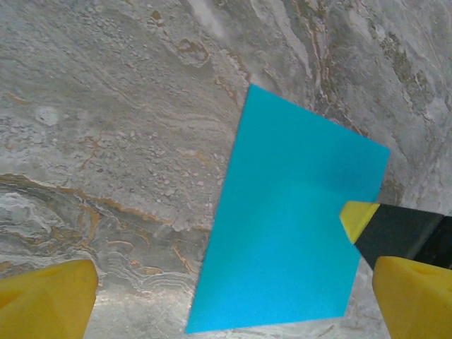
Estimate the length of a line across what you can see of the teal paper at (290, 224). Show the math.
True size ≈ 19.3 cm
Endpoints: (264, 324), (320, 117)
Size in pixels = √((320 − 264)² + (324 − 117)²) = 214 px
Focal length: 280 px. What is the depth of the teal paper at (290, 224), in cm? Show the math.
Distance = focal length × true size / size in pixels = 280 × 19.3 / 214 = 25.3 cm
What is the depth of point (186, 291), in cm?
20.5
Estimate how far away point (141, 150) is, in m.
0.174
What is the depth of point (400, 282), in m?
0.079
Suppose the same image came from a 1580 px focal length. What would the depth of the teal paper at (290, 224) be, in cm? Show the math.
Distance = focal length × true size / size in pixels = 1580 × 19.3 / 214 = 142.5 cm
